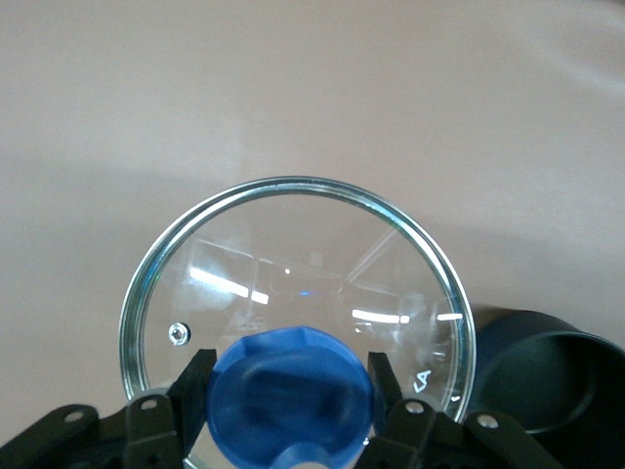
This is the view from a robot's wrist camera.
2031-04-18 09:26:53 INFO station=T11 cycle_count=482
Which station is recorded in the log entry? T11
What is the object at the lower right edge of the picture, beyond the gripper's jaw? A dark, open-topped cylindrical container
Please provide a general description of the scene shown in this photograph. A round, transparent lid with a shiny rim is seen against a plain, pale surface, with a blue object in front of it between the black jaws of a gripper. A dark, open-topped container is partly visible on the right. Bright reflections of light appear on the transparent surface.
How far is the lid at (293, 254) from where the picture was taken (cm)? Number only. 42.9
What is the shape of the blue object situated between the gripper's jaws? The blue object is roughly round.
